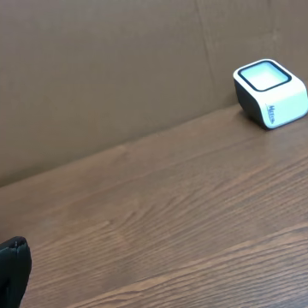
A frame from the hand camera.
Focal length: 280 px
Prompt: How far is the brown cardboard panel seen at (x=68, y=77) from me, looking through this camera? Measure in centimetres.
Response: 57.5 cm.

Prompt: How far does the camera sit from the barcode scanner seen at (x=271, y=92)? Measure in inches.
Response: 18.6 in.

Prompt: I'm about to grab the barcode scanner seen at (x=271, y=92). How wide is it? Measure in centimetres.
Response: 11.8 cm.

